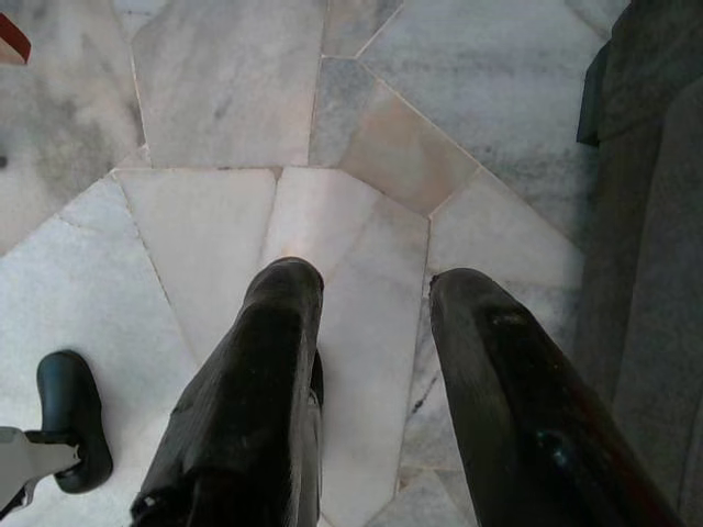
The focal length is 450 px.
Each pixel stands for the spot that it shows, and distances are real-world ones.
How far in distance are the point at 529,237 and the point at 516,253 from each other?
0.102 ft

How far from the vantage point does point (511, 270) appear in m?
0.671

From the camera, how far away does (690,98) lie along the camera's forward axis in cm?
41.6

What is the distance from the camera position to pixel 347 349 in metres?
0.651

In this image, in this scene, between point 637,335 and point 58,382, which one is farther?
point 58,382

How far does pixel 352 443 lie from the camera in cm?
65.2

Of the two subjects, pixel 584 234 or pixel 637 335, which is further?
pixel 584 234

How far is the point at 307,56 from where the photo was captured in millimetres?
664

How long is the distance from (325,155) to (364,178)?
67 mm

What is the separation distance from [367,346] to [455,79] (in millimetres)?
424

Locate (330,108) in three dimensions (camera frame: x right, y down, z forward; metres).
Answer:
(-0.028, -0.224, 0.662)

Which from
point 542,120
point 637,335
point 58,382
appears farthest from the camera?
point 542,120

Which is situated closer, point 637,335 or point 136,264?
point 637,335

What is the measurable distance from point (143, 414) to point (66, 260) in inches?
9.73

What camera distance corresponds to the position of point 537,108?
676mm

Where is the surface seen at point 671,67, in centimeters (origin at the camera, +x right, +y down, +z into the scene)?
(33.6, -19.7, 45.8)

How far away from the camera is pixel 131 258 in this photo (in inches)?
25.22

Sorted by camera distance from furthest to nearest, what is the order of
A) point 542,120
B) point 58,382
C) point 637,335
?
point 542,120 → point 58,382 → point 637,335

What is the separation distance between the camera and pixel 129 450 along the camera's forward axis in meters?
0.633

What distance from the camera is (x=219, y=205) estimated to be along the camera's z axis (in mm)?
651

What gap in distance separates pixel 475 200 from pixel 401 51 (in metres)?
0.252

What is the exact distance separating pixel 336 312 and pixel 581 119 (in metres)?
0.470

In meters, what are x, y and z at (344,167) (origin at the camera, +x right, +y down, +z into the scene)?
(-0.007, -0.134, 0.660)
